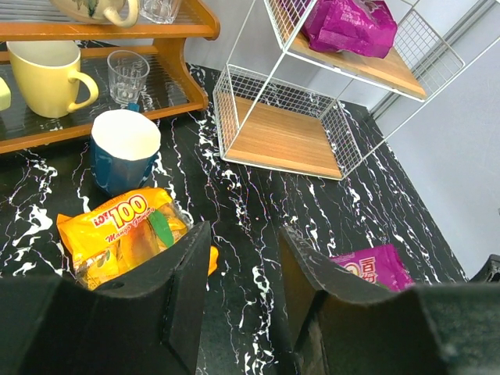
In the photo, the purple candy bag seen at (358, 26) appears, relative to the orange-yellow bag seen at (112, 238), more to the right.
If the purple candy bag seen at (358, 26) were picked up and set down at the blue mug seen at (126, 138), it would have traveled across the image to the left.
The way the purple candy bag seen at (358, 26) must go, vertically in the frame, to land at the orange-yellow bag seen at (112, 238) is down.
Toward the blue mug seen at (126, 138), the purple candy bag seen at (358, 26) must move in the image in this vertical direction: down.
